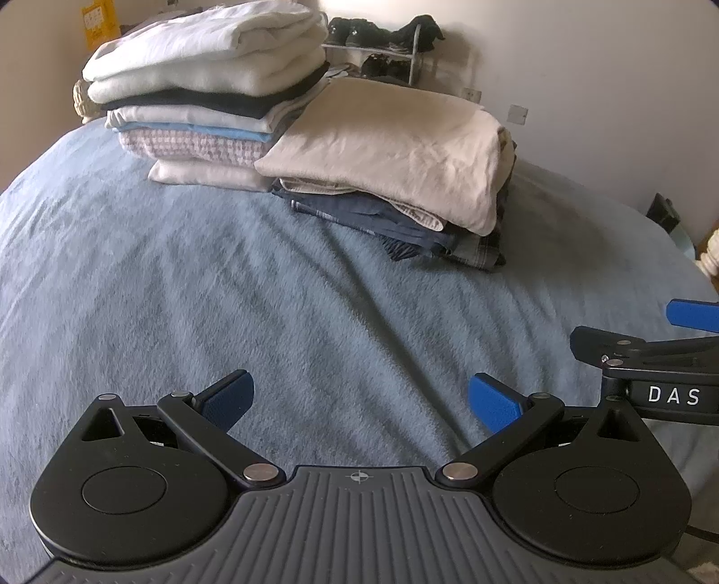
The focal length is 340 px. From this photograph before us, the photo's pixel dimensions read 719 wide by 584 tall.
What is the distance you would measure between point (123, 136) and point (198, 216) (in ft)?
0.68

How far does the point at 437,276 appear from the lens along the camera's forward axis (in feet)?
1.19

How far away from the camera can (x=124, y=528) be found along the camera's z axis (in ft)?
0.13

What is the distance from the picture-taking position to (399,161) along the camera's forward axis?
301 mm

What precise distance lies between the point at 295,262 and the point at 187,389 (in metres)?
0.17

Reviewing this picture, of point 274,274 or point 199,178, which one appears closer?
point 274,274

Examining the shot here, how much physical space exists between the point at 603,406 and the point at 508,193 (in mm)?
474

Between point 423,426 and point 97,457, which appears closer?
point 97,457

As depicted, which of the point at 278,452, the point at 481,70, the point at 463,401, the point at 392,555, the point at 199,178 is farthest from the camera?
the point at 481,70

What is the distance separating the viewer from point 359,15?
1.05 metres

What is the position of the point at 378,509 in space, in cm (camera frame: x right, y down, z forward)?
(0.3, 3.8, 5.3)

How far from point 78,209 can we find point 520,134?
1601 millimetres

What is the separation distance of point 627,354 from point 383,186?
234 millimetres

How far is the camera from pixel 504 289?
36.0 cm

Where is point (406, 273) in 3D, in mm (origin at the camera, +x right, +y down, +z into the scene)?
(48, -27, 361)

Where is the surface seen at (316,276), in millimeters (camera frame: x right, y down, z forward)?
(-45, -23, 341)

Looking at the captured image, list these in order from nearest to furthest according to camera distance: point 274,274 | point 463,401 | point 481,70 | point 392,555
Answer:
1. point 392,555
2. point 463,401
3. point 274,274
4. point 481,70

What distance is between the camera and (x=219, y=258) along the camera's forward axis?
0.36 metres

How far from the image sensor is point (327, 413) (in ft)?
0.90

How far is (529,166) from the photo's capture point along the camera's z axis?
0.56m

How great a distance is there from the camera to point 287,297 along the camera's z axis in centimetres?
33.4

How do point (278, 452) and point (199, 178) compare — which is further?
point (199, 178)

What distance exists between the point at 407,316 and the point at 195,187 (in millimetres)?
357
